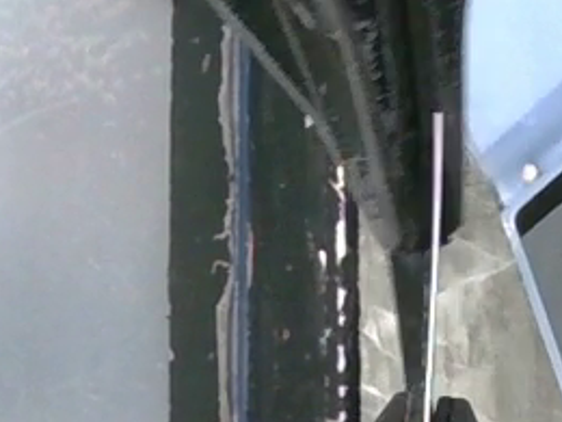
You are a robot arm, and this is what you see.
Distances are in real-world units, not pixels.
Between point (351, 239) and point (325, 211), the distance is 1.9 cm.
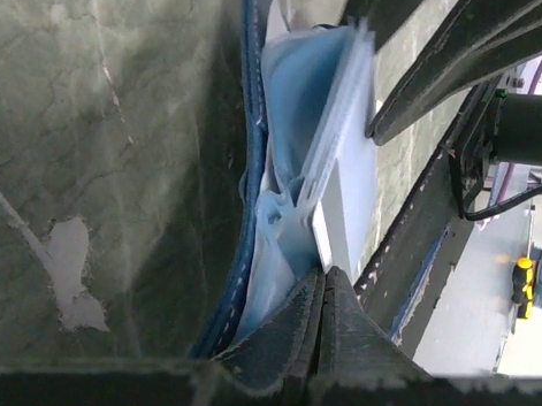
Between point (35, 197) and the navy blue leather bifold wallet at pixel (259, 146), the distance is 5.1 cm.
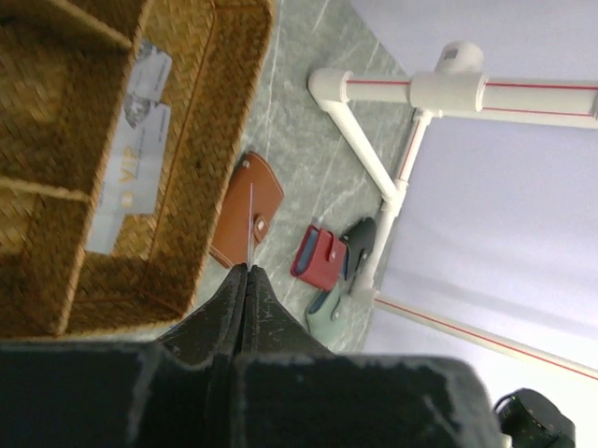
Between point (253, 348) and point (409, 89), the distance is 37.1 cm.
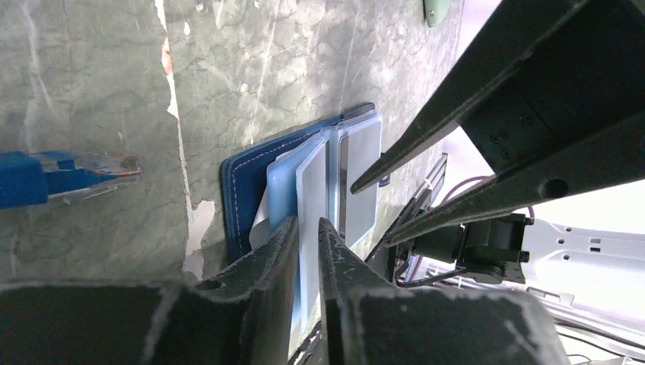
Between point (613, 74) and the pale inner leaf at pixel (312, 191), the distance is 12.5 cm.
